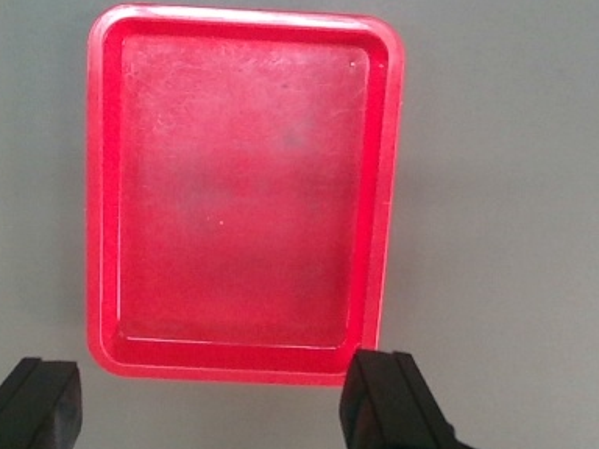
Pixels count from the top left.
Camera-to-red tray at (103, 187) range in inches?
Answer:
~20.3 inches.
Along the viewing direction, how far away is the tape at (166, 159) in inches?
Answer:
I don't see the tape anywhere in the frame.
